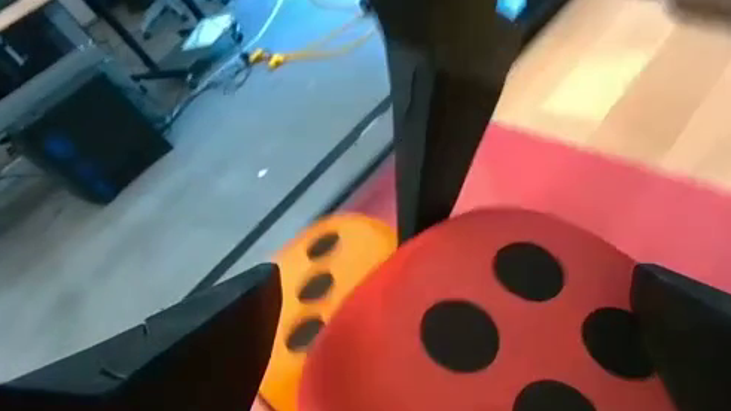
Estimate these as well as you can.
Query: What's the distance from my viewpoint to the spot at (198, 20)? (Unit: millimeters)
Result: 3341 mm from the camera.
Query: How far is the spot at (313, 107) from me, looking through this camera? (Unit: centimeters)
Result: Its depth is about 223.6 cm.
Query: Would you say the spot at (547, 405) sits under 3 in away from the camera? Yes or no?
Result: No
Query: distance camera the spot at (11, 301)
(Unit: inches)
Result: I'd estimate 88.5 in.
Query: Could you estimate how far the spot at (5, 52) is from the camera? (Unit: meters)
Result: 2.332 m or so.
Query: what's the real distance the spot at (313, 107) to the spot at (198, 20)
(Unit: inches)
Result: Somewhere around 64.2 in.
